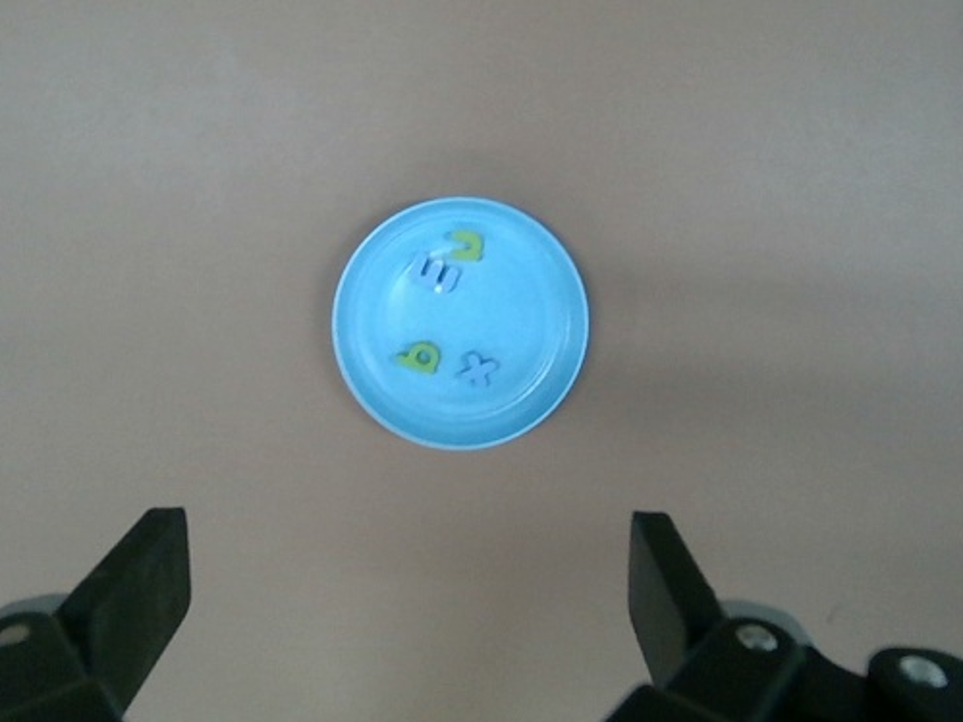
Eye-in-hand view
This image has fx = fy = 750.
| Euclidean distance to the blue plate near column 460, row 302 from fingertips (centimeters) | 44.3 |
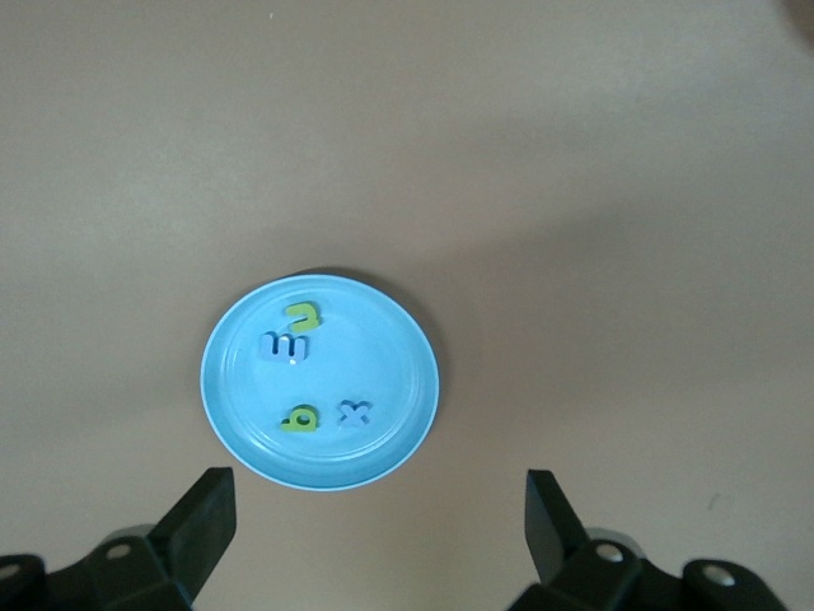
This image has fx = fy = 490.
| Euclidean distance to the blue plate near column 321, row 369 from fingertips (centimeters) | 28.0 |
